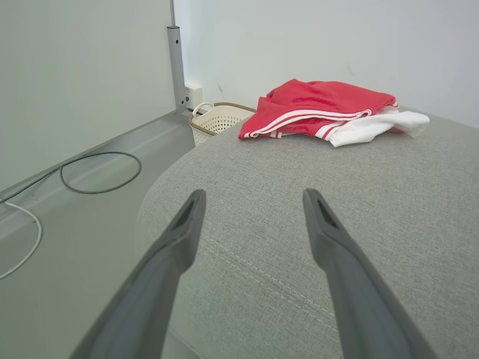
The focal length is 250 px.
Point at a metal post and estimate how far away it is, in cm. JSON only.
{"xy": [172, 29], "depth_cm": 78.4}
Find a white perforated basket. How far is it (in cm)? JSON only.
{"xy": [225, 113], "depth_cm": 90.9}
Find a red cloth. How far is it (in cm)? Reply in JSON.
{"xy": [305, 107], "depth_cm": 31.0}
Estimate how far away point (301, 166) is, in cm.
27.8
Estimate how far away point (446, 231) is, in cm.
20.9
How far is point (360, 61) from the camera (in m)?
0.614
